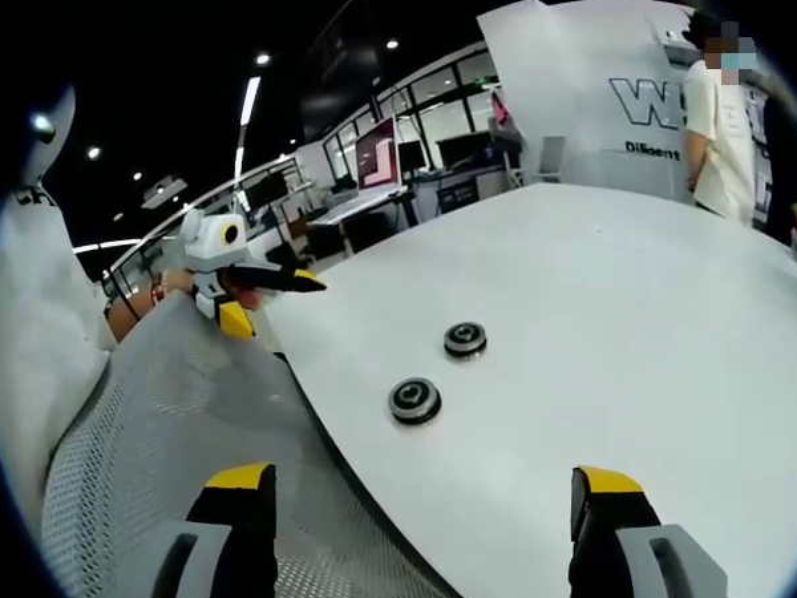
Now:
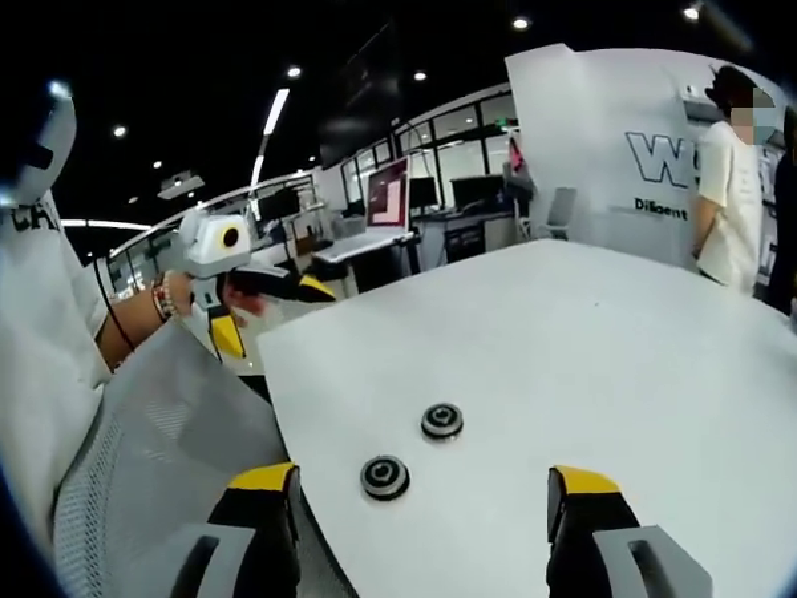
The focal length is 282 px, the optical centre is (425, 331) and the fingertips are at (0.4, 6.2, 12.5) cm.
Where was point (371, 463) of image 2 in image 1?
[398, 386]
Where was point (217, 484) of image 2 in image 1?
[233, 438]
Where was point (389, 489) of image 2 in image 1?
[419, 411]
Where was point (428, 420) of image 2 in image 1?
[450, 339]
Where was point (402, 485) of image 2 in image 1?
[433, 406]
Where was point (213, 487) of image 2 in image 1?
[225, 441]
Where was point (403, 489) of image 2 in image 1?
[433, 411]
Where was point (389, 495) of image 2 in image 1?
[420, 417]
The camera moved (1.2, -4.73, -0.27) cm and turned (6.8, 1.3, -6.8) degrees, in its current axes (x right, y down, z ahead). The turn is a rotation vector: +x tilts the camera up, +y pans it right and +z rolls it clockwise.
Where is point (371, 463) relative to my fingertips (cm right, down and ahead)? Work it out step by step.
Match in image 1: (398, 386)
Lens distortion: too large to triangulate
Depth by eye ≈ 23.6 cm
Right of the camera ≈ -5.0 cm
Down from the camera ≈ 12.1 cm
From the fingertips = (right, down, depth) − fingertips = (-5.0, 12.1, 23.6) − (0.4, 6.2, 12.5) = (-5.4, 5.9, 11.1) cm
Would the fingertips close on that exact spot? no
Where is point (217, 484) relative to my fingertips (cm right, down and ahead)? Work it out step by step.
Match in image 1: (233, 438)
Lens distortion: too large to triangulate
Depth by eye ≈ 17.7 cm
Right of the camera ≈ -19.1 cm
Down from the camera ≈ 14.0 cm
From the fingertips = (right, down, depth) − fingertips = (-19.1, 14.0, 17.7) − (0.4, 6.2, 12.5) = (-19.5, 7.8, 5.2) cm
Would the fingertips close on that exact spot? no
